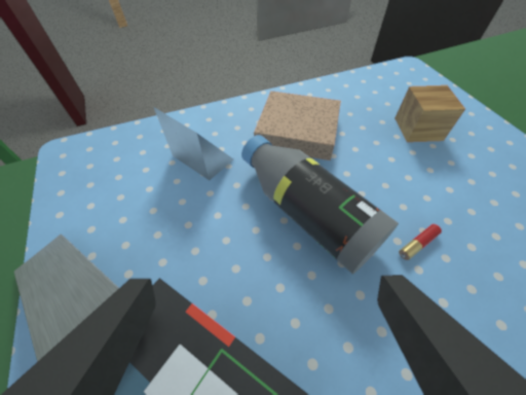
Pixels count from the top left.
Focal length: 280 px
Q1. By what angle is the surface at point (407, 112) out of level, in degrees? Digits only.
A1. 90

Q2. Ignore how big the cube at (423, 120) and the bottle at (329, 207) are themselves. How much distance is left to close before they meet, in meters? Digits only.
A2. 0.129

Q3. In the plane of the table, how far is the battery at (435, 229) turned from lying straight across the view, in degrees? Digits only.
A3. 35

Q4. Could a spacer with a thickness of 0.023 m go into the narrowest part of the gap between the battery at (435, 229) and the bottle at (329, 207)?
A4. no

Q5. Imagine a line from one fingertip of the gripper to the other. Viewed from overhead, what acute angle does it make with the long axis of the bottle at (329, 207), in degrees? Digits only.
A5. 49

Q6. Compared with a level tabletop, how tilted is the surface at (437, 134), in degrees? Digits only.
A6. 90

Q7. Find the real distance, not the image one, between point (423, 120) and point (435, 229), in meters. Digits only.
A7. 0.124

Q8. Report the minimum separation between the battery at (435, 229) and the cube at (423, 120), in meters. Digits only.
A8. 0.113

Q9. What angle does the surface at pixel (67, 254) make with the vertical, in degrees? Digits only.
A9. 59

